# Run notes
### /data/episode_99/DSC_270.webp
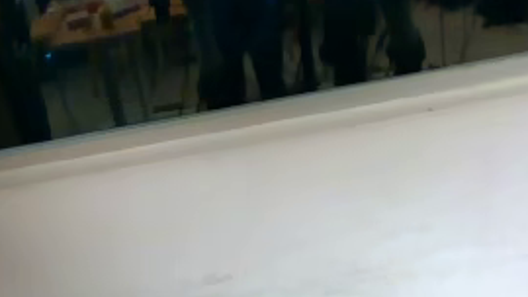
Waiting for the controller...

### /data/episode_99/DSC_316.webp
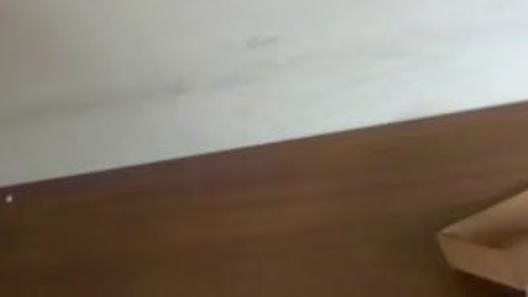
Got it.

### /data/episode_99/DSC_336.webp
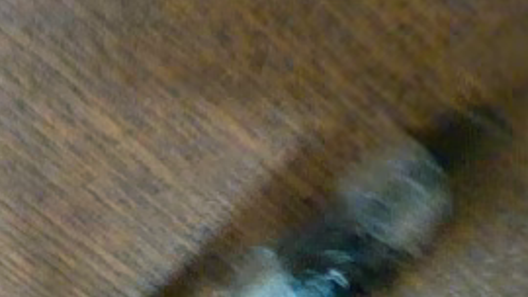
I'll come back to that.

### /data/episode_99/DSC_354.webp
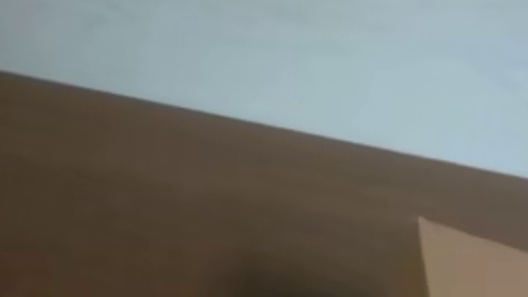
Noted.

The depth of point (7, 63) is 0.606 metres.
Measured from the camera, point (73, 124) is 0.555 metres away.
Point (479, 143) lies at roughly 0.692 metres from the camera.
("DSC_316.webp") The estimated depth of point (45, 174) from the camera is 0.914 metres.
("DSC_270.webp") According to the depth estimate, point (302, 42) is 0.834 metres from the camera.
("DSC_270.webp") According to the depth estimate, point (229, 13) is 0.810 metres from the camera.
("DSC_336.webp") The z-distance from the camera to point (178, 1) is 0.082 metres.
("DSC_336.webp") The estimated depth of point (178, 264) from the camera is 0.095 metres.
